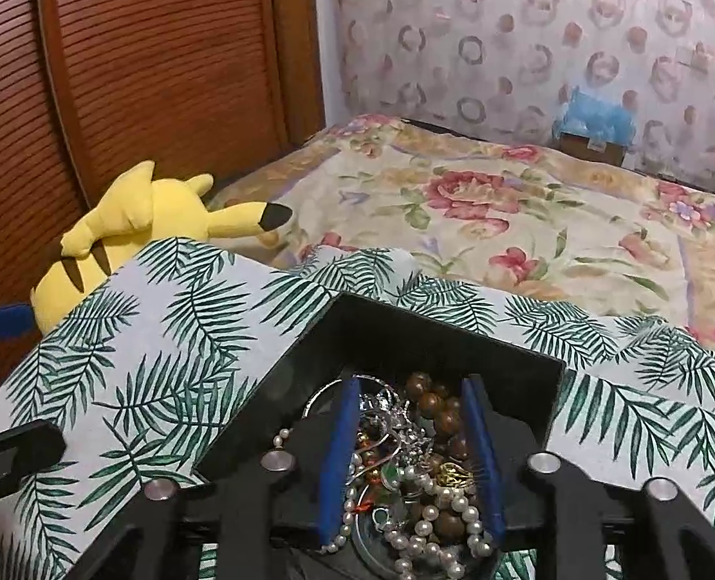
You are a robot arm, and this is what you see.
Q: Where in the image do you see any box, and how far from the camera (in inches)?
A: <297, 364>, 8.1 inches
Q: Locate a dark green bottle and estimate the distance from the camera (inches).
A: This photo doesn't show any dark green bottle.
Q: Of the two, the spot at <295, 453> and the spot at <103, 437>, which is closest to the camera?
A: The spot at <295, 453>
